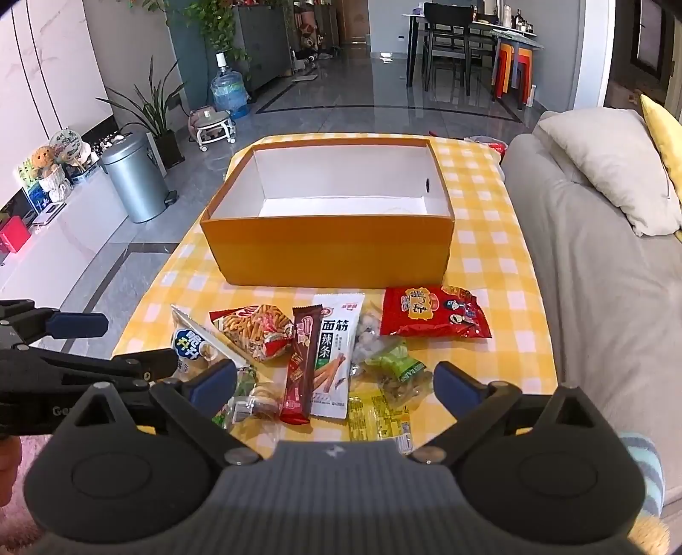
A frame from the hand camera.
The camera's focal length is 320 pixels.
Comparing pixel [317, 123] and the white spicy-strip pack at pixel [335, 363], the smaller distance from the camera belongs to the white spicy-strip pack at pixel [335, 363].
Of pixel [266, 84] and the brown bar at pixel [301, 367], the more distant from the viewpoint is pixel [266, 84].
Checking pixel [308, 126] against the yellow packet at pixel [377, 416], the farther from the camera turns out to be pixel [308, 126].
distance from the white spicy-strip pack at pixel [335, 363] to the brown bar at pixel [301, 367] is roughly 3.5 centimeters
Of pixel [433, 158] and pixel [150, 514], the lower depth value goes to pixel [150, 514].
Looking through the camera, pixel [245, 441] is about 29.3 centimeters away.
